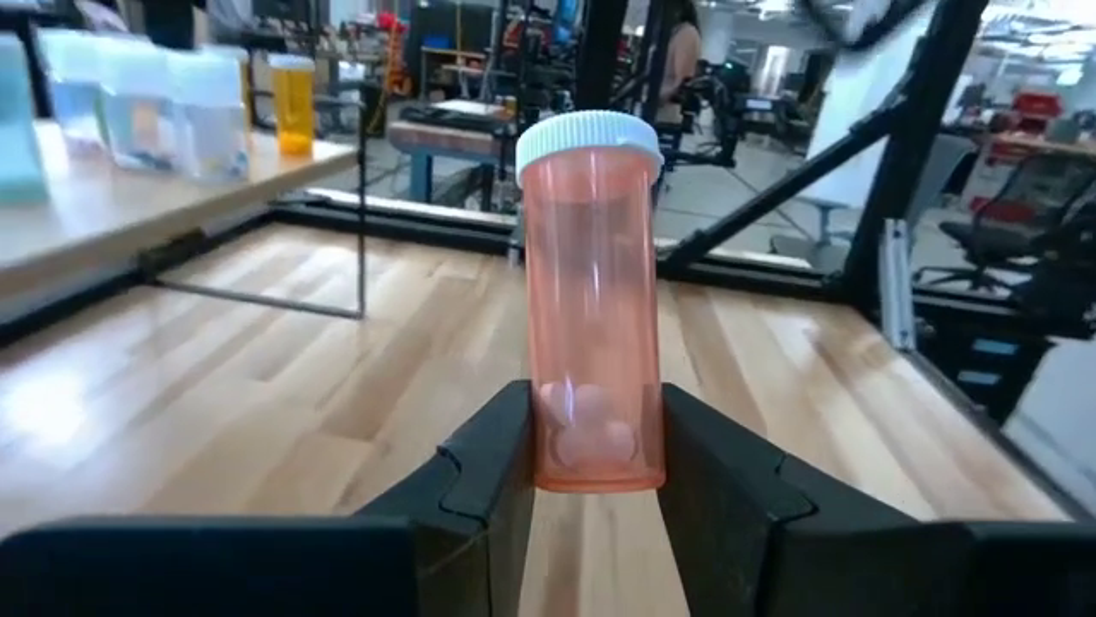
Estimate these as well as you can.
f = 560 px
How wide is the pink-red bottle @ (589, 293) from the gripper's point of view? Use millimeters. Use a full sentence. The width across the pink-red bottle @ (589, 293) works out to 23 mm.
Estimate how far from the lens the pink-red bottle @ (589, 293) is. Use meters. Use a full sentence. The pink-red bottle @ (589, 293) has a depth from the camera of 0.095 m.
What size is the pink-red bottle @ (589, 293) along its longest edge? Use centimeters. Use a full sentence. A ruler laid along the pink-red bottle @ (589, 293) would read about 6.6 cm.
